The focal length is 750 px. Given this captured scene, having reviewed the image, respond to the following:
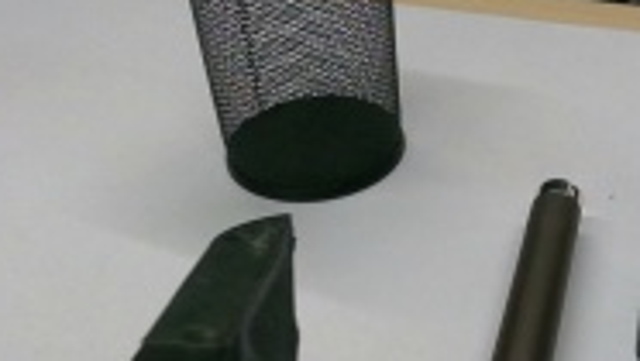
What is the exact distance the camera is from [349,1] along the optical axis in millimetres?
281

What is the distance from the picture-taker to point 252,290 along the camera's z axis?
8.3 cm

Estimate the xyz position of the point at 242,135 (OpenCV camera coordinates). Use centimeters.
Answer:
(-3.1, -1.8, 31.6)

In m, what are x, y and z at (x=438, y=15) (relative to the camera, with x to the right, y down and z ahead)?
(0.077, -0.105, 0.476)

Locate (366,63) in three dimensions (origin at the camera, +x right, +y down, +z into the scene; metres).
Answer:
(0.019, -0.046, 0.301)

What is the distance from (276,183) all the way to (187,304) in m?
0.242

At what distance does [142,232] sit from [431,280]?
12.4 centimetres

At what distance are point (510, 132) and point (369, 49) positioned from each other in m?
0.093

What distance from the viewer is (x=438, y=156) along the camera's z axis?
34.2 cm

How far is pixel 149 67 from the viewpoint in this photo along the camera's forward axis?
45.3 cm

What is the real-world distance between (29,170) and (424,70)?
0.208 m

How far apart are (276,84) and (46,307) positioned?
12.0 centimetres

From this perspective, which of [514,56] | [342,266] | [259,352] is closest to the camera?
[259,352]

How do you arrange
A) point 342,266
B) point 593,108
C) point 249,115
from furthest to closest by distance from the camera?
point 593,108
point 249,115
point 342,266

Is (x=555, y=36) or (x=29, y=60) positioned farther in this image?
(x=29, y=60)

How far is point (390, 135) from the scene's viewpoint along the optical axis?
329 mm

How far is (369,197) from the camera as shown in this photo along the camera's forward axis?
32.2 cm

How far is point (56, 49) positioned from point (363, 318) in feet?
1.031

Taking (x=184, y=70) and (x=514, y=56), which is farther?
(x=184, y=70)

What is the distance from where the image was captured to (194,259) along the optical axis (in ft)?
0.989

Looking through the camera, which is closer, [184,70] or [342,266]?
[342,266]

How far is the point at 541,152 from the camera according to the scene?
0.334m

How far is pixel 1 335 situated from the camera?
27.7 centimetres
